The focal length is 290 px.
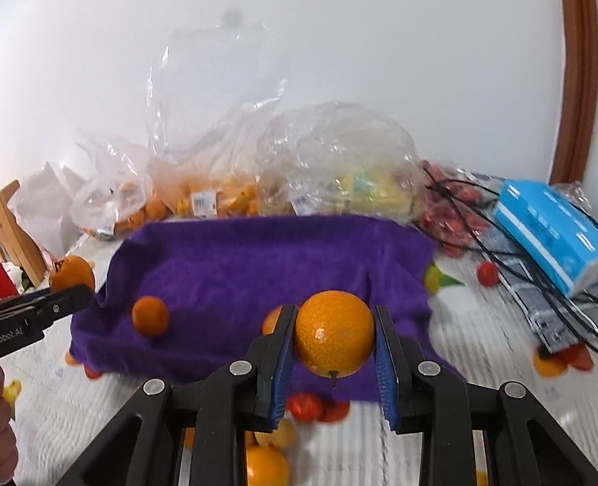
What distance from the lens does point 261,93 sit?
299mm

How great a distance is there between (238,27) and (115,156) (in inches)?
9.28

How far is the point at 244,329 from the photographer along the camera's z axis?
259 millimetres

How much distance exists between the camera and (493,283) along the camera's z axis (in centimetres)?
25.8

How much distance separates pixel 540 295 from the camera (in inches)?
8.38

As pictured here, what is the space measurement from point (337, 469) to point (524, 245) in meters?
0.308

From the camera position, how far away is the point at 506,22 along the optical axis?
282 mm

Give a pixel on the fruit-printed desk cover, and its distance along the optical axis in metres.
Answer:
[494,367], 0.186 metres

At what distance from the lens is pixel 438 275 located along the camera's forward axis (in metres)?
0.282

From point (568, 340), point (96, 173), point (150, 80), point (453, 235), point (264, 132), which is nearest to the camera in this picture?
point (568, 340)

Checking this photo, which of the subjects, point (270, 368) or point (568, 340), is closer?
point (270, 368)

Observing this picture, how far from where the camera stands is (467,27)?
0.312m

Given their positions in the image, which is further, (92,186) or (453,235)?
(92,186)

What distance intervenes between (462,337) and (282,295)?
18.0 centimetres

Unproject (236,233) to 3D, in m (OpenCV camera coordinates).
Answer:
(-0.080, -0.012, 0.366)

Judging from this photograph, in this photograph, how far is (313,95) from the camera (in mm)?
433

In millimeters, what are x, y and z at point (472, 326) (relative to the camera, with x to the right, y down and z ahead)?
(159, 79, 226)

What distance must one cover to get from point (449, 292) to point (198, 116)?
1.065ft
